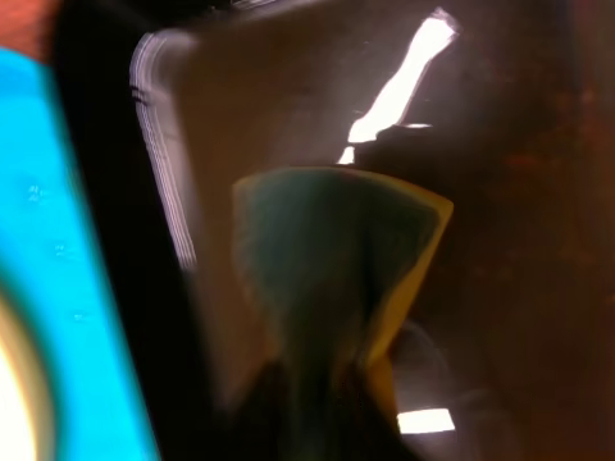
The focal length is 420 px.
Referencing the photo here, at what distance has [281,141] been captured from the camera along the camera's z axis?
146 mm

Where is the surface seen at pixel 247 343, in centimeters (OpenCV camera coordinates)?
(-2.3, 4.4, 16.1)

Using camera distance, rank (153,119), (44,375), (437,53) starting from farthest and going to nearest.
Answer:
(44,375)
(153,119)
(437,53)

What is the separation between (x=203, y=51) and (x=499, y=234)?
0.120m

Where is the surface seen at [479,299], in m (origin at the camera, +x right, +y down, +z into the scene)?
(0.058, 0.023, 0.140)

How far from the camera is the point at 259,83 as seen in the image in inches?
5.70

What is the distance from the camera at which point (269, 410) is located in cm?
6.9

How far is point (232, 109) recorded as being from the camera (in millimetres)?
148

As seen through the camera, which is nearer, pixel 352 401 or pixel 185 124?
pixel 352 401

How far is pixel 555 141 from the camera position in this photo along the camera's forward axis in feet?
0.426

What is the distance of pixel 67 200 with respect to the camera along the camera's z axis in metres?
0.166

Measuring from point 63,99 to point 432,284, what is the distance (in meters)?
0.154

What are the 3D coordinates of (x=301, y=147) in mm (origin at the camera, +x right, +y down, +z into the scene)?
(-2, -29, 145)

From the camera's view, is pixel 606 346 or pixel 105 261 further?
pixel 105 261

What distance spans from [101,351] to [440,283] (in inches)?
5.50

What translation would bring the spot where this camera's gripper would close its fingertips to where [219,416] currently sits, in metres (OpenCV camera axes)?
(-0.035, 0.041, 0.073)

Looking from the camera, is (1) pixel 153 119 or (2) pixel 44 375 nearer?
(1) pixel 153 119

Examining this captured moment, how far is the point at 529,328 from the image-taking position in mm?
138

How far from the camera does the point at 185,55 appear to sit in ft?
0.485

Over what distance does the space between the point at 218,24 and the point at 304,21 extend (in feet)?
0.100

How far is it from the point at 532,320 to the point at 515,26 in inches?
3.71

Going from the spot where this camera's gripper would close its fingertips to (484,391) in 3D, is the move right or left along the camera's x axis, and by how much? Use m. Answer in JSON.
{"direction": "right", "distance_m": 0.062}

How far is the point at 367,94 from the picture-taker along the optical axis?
13.9 centimetres

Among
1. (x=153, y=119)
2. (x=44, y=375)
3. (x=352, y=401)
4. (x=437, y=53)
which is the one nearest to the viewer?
(x=352, y=401)

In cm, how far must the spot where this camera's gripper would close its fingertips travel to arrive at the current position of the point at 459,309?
7.0

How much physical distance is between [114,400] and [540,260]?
0.176 m

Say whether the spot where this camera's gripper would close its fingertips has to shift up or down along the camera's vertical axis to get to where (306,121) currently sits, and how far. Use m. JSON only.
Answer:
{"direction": "up", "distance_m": 0.072}
